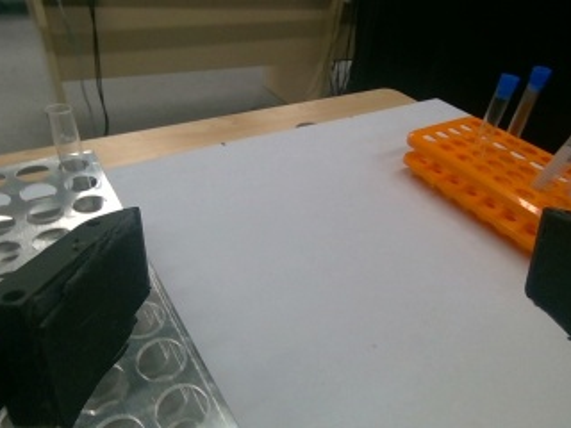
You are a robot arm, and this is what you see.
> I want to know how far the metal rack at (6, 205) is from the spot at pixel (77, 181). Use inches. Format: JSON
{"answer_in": 1.6}
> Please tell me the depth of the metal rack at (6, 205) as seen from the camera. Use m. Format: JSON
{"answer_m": 0.222}
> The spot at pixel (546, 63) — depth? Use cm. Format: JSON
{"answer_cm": 99.0}
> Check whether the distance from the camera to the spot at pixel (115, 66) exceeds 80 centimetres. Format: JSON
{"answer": true}
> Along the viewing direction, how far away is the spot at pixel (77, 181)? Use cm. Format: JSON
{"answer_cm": 24.7}
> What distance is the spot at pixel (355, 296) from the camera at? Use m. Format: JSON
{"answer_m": 0.293}
